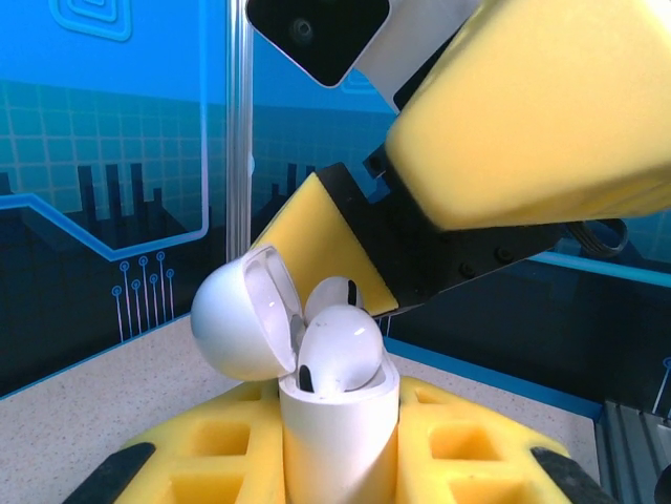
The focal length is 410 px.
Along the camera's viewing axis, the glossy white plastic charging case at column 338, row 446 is 0.06 m out.
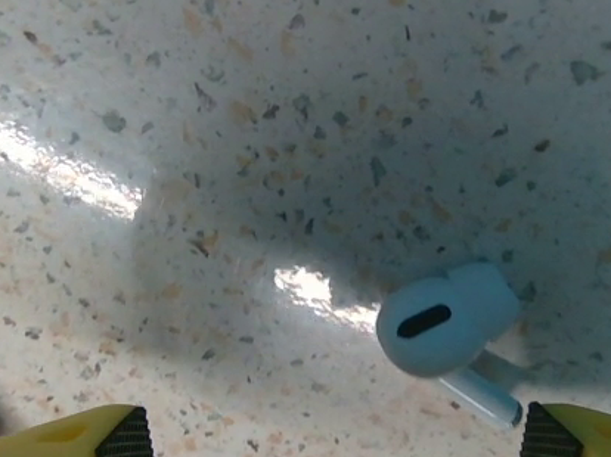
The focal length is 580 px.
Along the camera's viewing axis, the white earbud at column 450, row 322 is 0.09 m out.
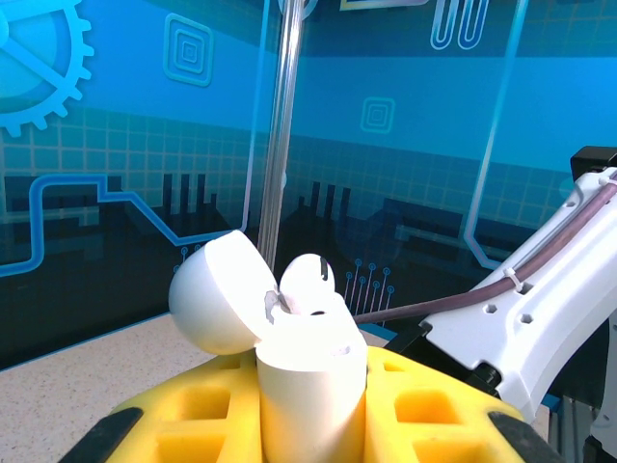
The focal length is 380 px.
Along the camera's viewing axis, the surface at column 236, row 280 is 0.07 m out.
